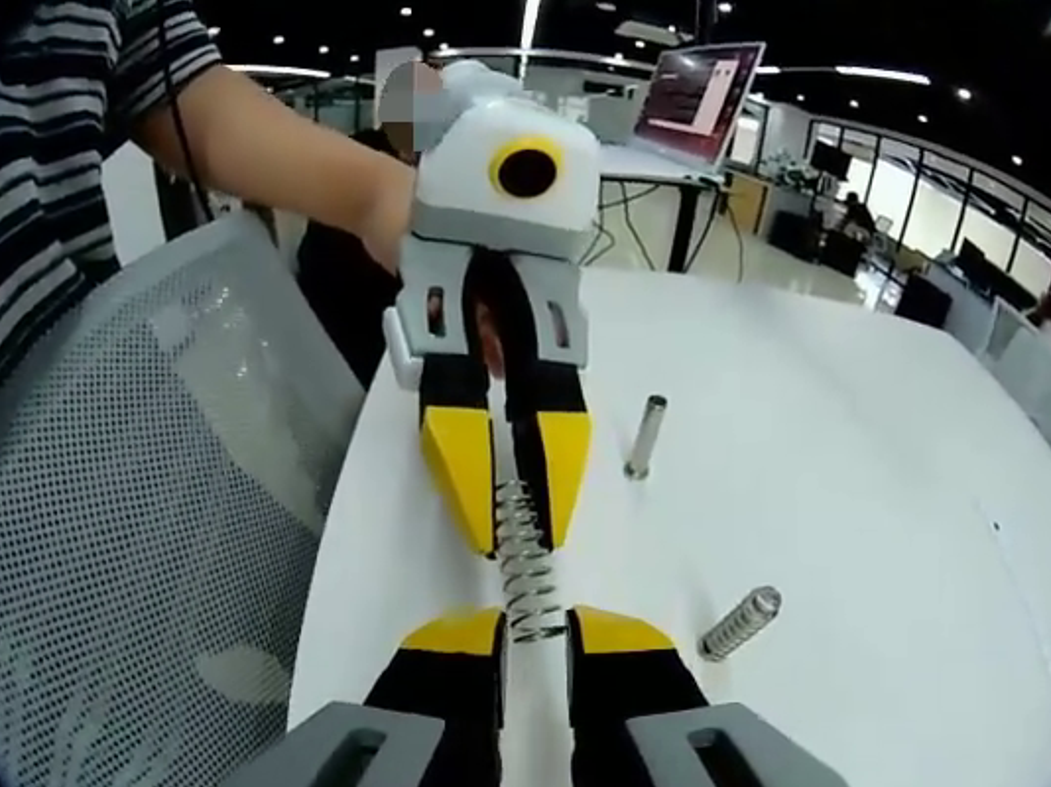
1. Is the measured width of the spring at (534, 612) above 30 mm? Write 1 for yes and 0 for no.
0
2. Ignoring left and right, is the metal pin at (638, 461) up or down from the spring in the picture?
up
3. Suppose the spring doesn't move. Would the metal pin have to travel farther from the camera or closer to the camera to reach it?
closer
